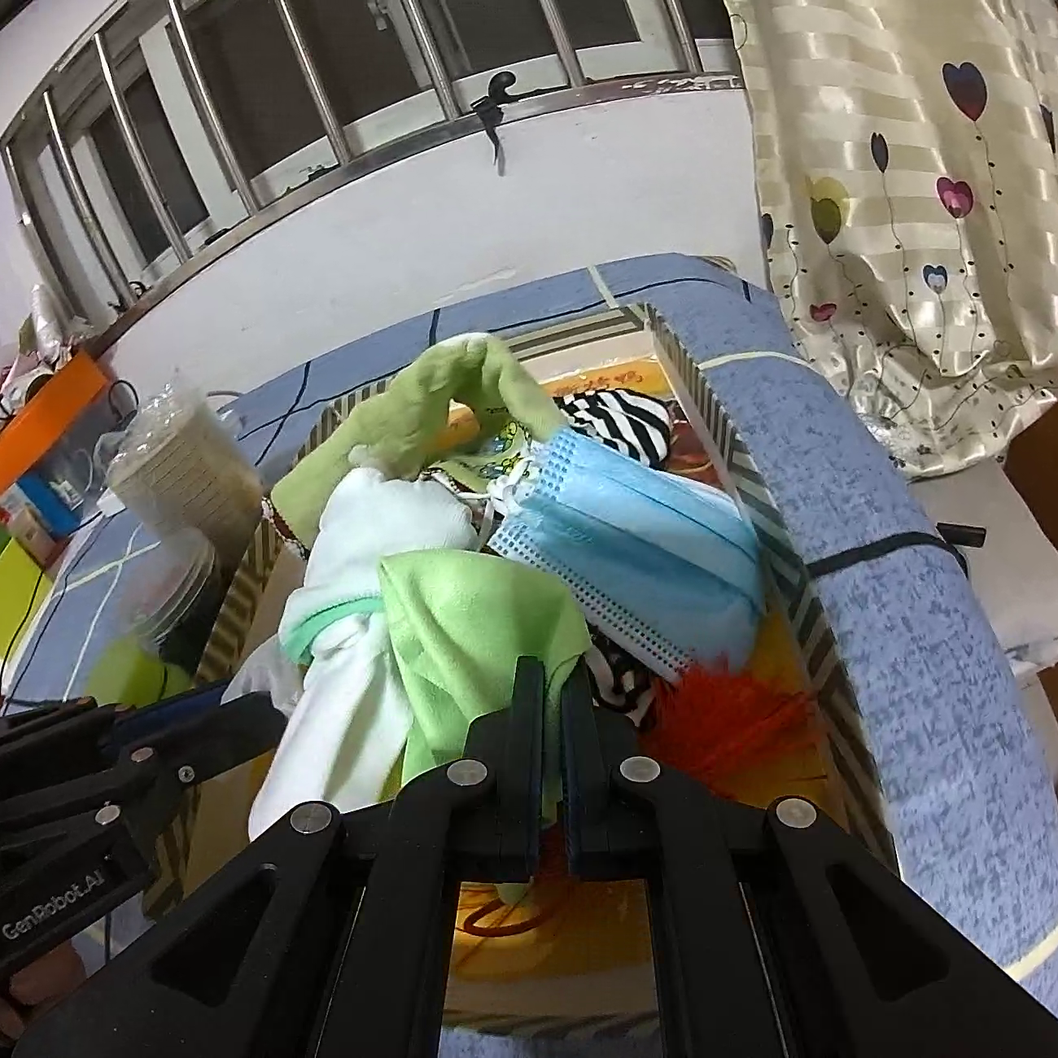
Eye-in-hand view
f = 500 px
> in this photo, which way does the plain green cloth at (463, 615) have to slide to end up at the red tassel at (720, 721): right or left?
A) right B) left
A)
> In image coordinates, is the plain green cloth at (463, 615) located right or left of the blue face mask?
A) right B) left
B)
> To place the red tassel at the light green cloth at (476, 373), which direction across the image would it travel, left or right?
A) left B) right
A)
> Moving the red tassel toward the light green cloth at (476, 373): up or down, as seen in the picture?
A) down B) up
B)
> Versus the light green cloth at (476, 373), is the plain green cloth at (463, 615) closer or farther in camera depth?
A) farther B) closer
B)
